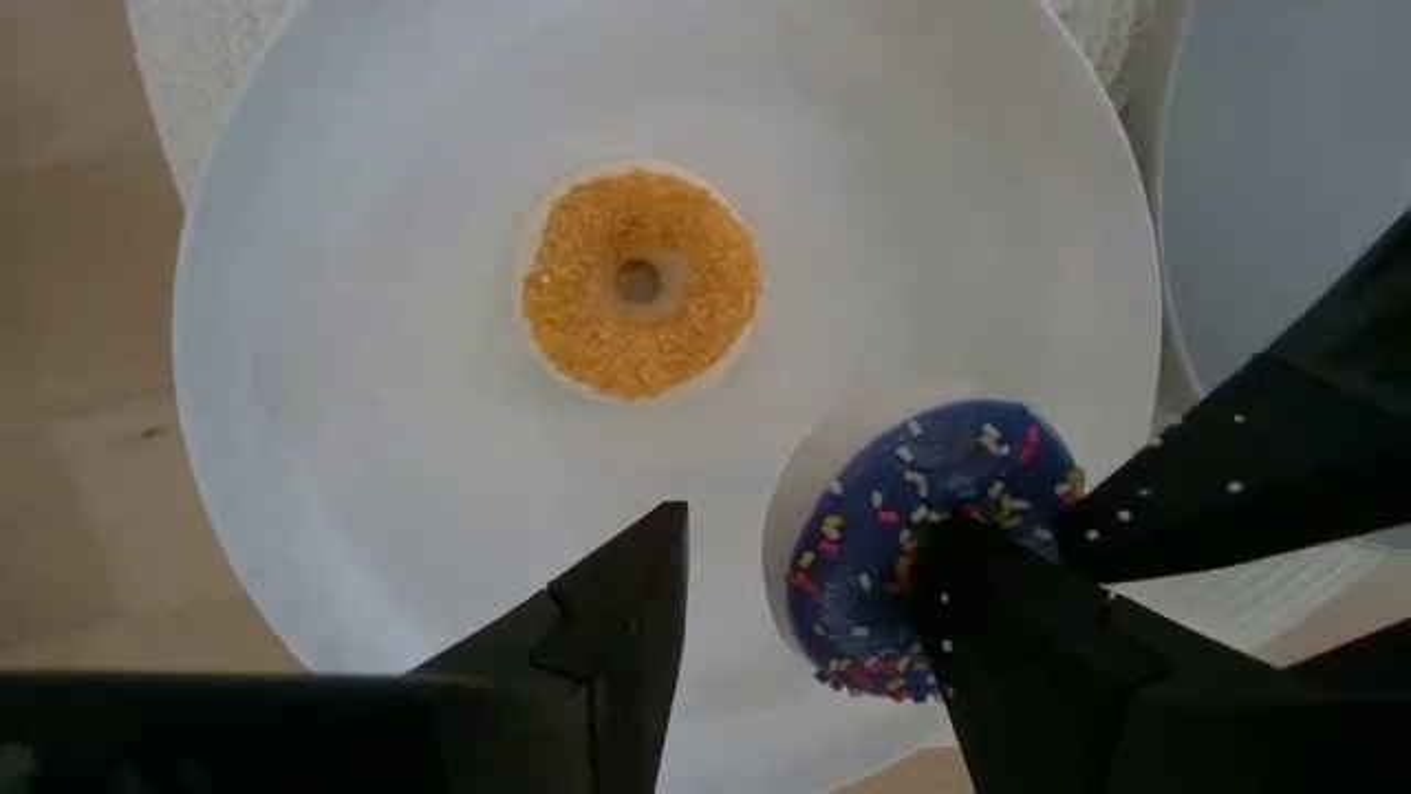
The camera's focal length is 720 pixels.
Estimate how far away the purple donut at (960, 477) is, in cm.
9.7
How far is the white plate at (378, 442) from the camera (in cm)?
15.0
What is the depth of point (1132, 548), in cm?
9.4
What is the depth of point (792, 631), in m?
0.099
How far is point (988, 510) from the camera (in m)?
0.096
